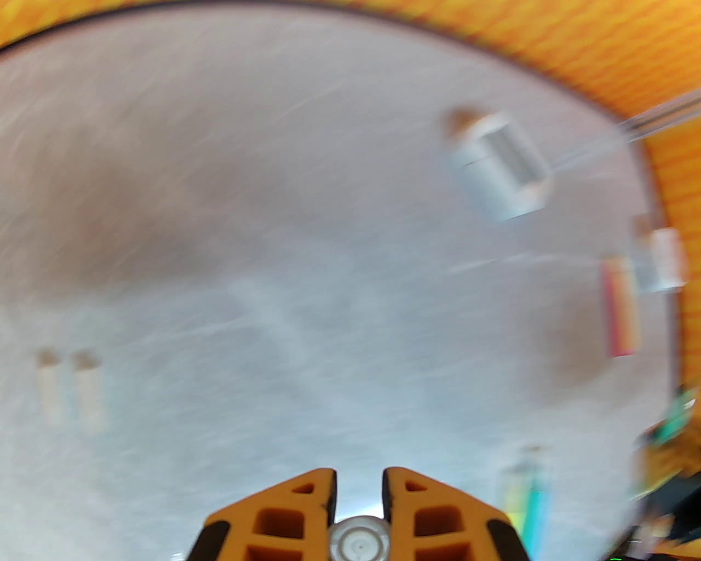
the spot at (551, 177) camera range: 32.8 centimetres
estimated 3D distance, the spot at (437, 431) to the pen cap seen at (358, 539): 19.4 centimetres
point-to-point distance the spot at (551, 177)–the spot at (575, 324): 15.4 centimetres
